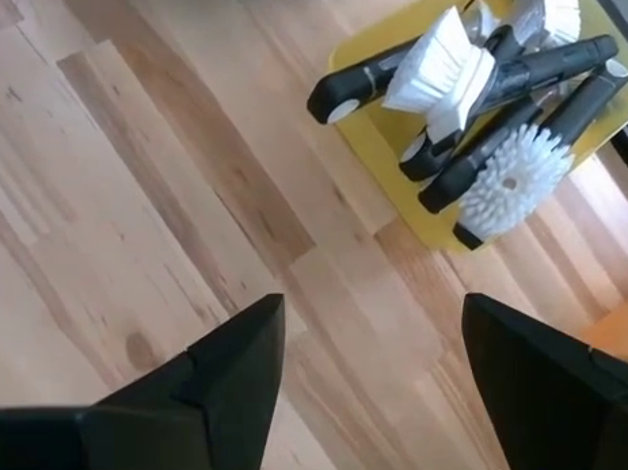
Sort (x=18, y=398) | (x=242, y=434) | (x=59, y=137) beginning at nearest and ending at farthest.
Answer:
(x=242, y=434) < (x=18, y=398) < (x=59, y=137)

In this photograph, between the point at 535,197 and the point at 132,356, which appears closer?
the point at 535,197

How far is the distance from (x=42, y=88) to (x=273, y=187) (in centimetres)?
18.7

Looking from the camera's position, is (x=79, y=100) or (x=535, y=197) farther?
(x=79, y=100)

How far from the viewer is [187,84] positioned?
1.186 feet

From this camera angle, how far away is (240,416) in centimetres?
7.2

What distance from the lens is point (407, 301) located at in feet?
1.21

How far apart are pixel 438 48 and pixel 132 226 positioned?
0.25 metres

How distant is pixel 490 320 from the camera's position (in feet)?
0.29

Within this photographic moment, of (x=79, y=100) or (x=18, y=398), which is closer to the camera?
(x=18, y=398)

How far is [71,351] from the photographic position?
0.32m

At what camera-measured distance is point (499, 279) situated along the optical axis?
1.272 feet

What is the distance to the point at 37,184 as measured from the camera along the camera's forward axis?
0.33 m

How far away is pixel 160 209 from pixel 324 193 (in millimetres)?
130

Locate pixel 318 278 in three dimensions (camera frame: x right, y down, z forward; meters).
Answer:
(0.004, 0.035, 0.358)

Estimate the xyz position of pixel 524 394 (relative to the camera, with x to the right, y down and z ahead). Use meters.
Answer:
(0.038, 0.029, 0.076)

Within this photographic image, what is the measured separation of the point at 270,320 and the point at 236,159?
0.29 metres

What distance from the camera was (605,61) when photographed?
1.194 ft

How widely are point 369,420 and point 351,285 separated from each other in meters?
0.11

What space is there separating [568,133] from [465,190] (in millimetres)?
115

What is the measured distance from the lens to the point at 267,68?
14.84 inches

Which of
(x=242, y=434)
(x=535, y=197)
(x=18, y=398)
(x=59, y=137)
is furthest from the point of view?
(x=59, y=137)

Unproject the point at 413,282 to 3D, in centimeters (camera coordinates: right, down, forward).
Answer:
(8.5, 4.0, 37.2)
